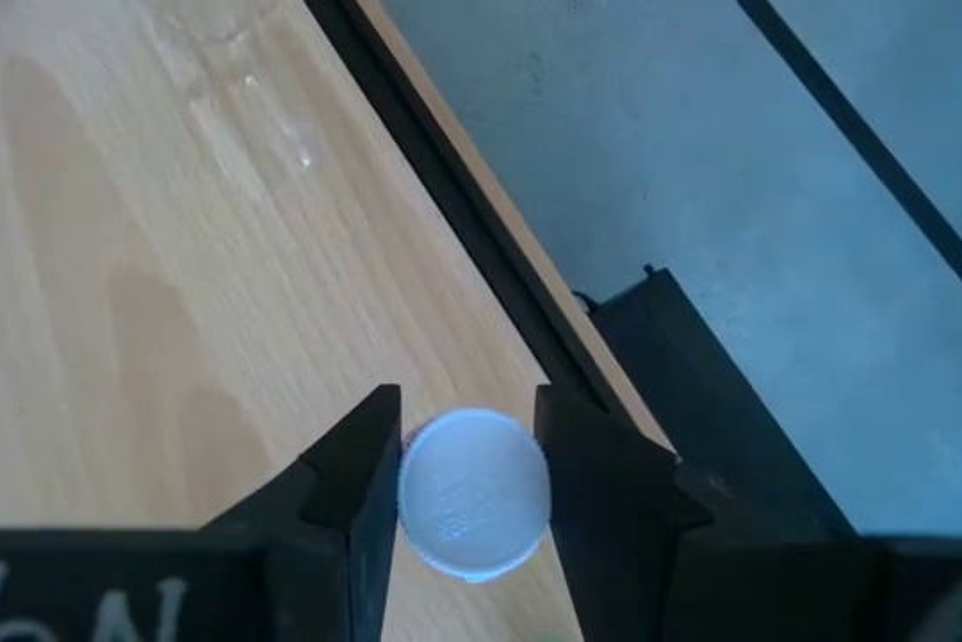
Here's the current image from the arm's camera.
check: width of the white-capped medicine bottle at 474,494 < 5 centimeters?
yes
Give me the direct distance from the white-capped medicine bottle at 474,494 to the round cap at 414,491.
0.9 centimeters
